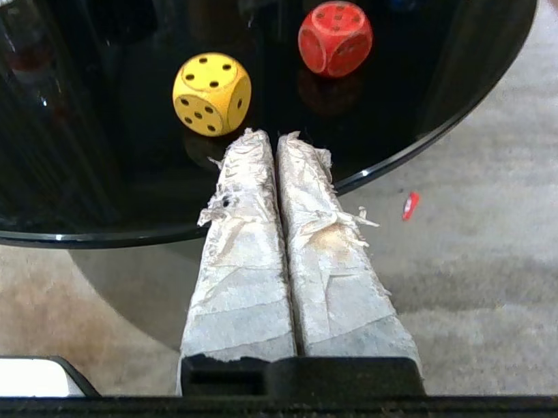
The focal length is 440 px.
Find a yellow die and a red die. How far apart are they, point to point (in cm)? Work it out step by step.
Yellow die: pixel (213, 82), depth ≈ 34.4 cm
Red die: pixel (334, 38), depth ≈ 37.4 cm
Gap across the image ≈ 11.1 cm
Depth gap = 37.4 − 34.4 = 3.0 cm
Straight-line distance = √(gap across the image² + depth gap²) = √(11.1² + 3.0²) = 11.5 cm
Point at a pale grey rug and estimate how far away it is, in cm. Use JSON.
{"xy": [522, 266], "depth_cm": 73.2}
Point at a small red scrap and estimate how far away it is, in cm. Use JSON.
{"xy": [413, 198], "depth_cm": 82.5}
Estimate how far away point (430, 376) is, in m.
0.647
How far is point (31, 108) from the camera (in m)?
0.415
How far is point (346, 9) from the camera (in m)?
0.389
